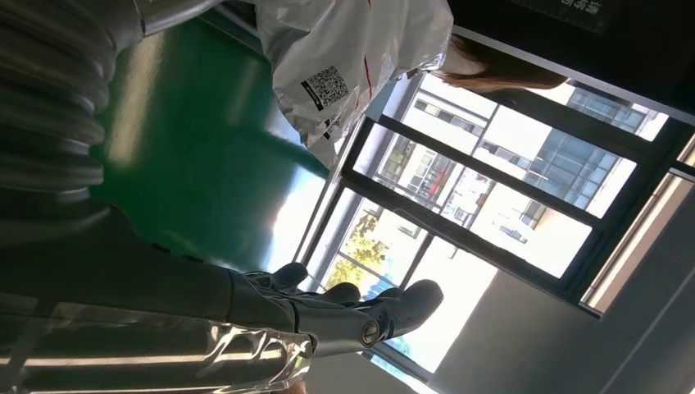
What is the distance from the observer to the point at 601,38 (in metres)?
0.435

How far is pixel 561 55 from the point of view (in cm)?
45.4

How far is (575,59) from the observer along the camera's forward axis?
1.469ft

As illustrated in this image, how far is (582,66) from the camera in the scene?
0.444m

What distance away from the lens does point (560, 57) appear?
455 millimetres

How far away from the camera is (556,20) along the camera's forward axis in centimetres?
45.6

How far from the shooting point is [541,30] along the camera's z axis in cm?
46.4
